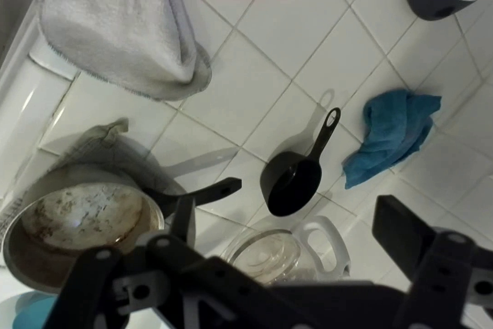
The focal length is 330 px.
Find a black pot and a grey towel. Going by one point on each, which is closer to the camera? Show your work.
Black pot: at (292, 185), depth ≈ 55.2 cm
Grey towel: at (125, 45), depth ≈ 33.6 cm
Compare the depths: 33.6 < 55.2
Closer to the camera: grey towel
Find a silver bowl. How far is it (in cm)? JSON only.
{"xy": [80, 224], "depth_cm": 42.7}
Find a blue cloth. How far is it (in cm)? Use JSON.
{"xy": [390, 132], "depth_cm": 51.4}
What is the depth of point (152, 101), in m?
0.388
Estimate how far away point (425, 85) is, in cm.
54.9
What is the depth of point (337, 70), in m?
0.466
